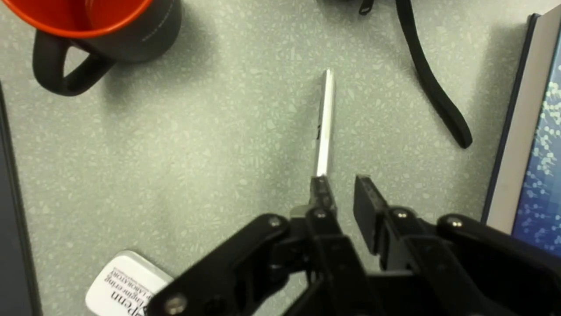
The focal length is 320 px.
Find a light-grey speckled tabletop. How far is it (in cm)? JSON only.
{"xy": [236, 136], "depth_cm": 25.0}
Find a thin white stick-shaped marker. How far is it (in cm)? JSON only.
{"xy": [326, 118], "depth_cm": 24.9}
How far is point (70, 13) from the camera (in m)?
0.21
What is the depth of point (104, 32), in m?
0.16
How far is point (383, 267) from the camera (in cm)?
13.4
